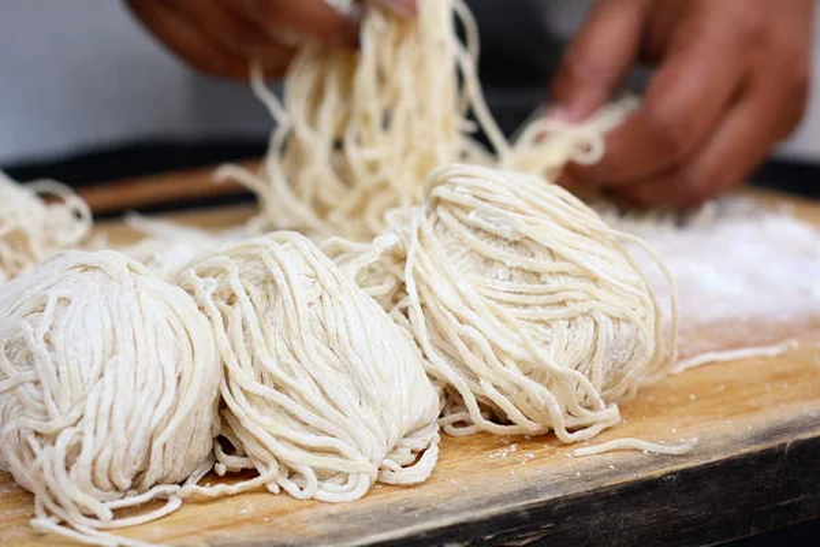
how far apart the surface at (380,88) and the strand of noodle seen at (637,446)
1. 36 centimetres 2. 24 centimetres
1.

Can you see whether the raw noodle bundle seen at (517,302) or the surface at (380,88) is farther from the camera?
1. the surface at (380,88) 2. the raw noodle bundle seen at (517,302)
1.

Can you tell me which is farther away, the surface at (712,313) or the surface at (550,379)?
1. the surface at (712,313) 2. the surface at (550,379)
1.

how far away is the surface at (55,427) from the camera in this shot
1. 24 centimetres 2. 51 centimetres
2.

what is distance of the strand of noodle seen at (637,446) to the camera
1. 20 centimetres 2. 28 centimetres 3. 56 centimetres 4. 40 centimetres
3.

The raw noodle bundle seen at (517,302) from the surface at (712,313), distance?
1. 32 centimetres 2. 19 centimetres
2.

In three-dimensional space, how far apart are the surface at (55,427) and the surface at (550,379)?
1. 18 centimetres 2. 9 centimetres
1.

